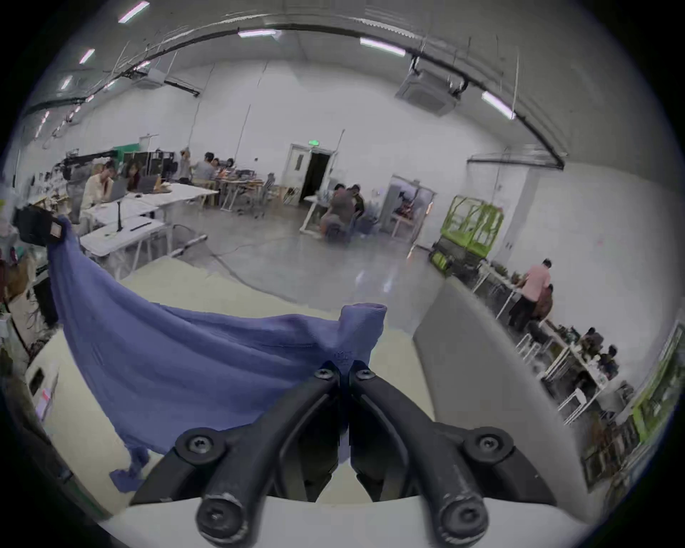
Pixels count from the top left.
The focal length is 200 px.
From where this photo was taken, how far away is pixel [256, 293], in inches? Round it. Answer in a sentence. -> Measured from the camera, pixel [256, 293] is 48 in away.
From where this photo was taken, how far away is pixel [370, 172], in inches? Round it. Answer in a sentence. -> Measured from the camera, pixel [370, 172] is 241 in away.
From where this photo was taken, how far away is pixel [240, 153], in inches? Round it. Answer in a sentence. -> Measured from the camera, pixel [240, 153] is 227 in away.
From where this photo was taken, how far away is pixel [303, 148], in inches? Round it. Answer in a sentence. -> Measured from the camera, pixel [303, 148] is 229 in away.
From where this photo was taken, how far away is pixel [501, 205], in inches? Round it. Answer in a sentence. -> Measured from the camera, pixel [501, 205] is 225 in away.
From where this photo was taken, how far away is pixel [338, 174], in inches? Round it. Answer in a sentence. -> Measured from the camera, pixel [338, 174] is 243 in away.
